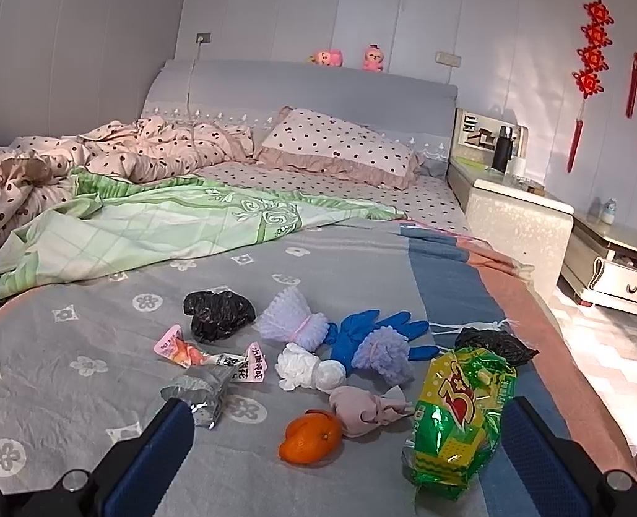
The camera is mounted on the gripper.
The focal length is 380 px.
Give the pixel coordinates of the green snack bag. (462, 425)
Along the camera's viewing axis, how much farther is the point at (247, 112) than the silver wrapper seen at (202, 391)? 1837 millimeters
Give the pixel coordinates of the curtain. no curtain in view
